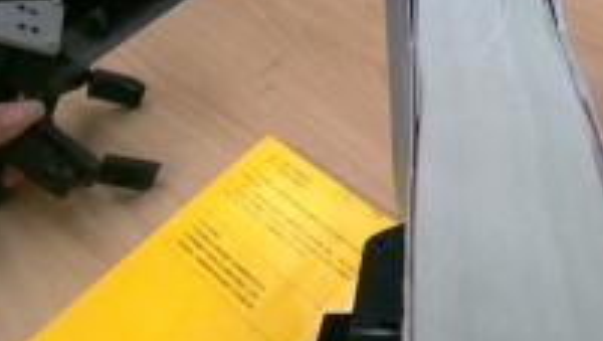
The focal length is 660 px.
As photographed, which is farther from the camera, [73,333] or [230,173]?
[230,173]

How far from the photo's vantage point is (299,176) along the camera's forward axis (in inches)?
17.44

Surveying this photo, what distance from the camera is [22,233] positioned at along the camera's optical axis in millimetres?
519

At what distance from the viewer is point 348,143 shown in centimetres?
47.7

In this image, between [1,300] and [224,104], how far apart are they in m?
0.212

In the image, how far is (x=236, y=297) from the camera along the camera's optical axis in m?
0.398

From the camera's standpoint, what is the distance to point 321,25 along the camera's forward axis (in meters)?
0.575

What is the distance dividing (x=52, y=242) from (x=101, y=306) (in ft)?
0.331

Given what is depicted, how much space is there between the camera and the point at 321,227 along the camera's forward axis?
41.2 cm

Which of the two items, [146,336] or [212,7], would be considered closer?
[146,336]

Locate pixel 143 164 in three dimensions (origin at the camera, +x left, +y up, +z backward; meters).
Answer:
(0.107, 0.003, -0.488)

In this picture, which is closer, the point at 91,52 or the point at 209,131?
the point at 209,131

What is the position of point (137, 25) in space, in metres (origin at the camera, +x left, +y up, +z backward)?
(0.398, 0.359, -1.790)

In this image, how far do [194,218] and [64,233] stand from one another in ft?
0.383

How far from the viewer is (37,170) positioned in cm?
47.2

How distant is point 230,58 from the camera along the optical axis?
1.903ft

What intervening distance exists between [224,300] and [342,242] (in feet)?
0.254

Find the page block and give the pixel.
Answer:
(538,324)
